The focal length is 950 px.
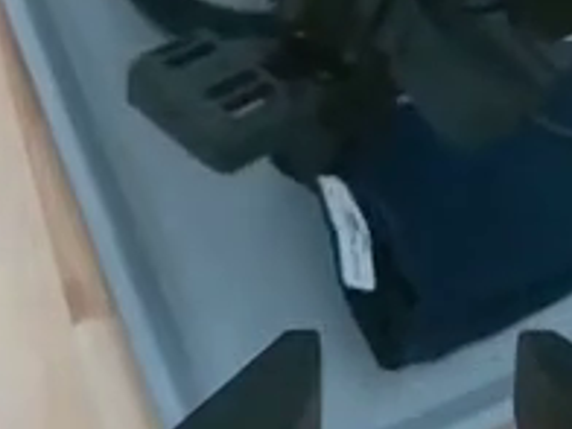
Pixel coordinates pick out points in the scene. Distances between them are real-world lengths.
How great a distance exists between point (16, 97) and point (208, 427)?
1.382ft

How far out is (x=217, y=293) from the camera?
0.440 m

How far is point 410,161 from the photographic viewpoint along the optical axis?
0.473 metres

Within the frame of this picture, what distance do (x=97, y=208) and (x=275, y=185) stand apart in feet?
0.289

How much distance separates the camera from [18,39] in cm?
46.3

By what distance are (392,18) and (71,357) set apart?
0.682 feet

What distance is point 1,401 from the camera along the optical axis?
0.413 metres

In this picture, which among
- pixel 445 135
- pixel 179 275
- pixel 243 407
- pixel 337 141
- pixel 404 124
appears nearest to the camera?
pixel 243 407

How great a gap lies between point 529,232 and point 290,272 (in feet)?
0.398

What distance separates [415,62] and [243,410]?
0.859 ft

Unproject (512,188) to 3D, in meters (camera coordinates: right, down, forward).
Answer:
(0.115, -0.013, 0.476)

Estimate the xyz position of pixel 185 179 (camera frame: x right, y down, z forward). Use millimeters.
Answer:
(-48, -17, 464)

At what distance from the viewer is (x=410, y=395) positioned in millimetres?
429

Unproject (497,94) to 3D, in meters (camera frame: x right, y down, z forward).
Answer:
(0.072, -0.040, 0.320)

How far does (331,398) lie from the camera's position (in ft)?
1.393

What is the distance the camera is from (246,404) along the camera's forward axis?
0.085m

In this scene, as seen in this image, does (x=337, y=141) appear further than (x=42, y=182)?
No

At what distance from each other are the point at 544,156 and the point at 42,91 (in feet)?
0.825

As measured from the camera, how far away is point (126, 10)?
1.640 ft

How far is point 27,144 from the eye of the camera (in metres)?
0.465

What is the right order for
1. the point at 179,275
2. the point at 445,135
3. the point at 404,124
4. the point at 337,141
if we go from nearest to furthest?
the point at 445,135
the point at 337,141
the point at 179,275
the point at 404,124

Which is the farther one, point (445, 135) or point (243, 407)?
point (445, 135)

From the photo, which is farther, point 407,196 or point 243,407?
point 407,196
